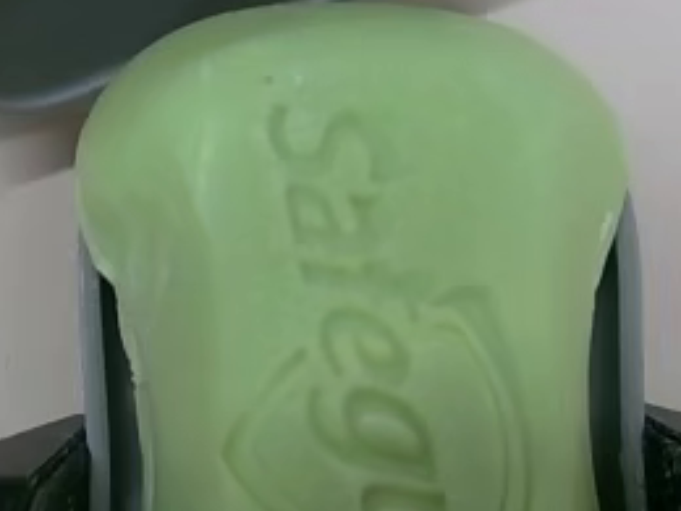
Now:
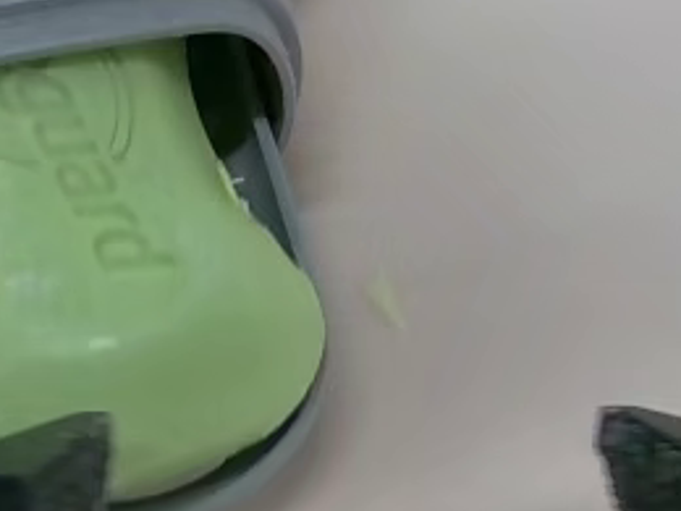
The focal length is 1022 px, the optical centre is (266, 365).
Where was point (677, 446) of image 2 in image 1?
on the gripper
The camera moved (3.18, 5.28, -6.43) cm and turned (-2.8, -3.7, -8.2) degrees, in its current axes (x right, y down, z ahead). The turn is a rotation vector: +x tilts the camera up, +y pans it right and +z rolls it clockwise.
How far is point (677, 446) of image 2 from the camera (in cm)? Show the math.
In image 1: it moves with the camera, so can't triangulate
Estimated depth ≈ 8.6 cm
